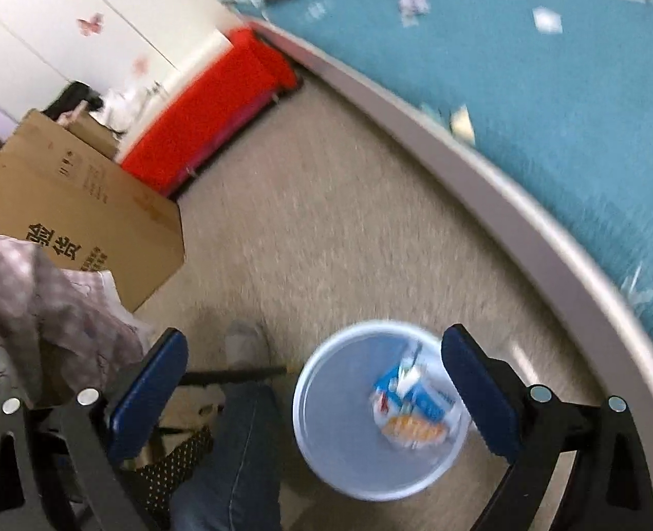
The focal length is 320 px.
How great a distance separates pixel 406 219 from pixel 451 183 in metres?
0.347

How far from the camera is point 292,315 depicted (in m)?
0.812

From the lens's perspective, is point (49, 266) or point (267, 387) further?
point (267, 387)

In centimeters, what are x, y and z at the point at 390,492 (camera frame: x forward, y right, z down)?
(31.5, 8.1, 28.4)

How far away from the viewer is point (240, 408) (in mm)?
554

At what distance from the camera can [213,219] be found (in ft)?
3.715

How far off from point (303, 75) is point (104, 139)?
0.912 m

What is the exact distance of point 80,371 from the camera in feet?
0.874

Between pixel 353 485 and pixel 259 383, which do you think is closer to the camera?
pixel 353 485

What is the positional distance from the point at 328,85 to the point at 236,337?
978 millimetres

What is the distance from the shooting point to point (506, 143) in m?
0.242

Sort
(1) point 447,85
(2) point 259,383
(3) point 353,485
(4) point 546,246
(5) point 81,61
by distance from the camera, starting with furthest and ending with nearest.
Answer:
(5) point 81,61 → (2) point 259,383 → (3) point 353,485 → (1) point 447,85 → (4) point 546,246

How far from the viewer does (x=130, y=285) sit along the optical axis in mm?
1094

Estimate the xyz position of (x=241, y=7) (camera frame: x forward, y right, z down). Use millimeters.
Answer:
(924, -336, -1022)

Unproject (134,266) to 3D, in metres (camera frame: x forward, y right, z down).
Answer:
(1.040, -0.722, 0.014)

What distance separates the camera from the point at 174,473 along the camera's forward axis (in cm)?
33.0

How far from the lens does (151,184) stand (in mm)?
1194

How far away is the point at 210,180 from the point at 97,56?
845 millimetres

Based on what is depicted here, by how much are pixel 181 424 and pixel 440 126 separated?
1.005 metres

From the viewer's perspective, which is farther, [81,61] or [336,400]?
[81,61]

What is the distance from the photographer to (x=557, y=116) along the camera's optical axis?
0.215 metres

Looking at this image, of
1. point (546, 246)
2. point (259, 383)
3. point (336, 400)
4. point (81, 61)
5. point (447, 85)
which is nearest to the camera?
point (546, 246)

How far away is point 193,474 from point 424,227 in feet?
2.208
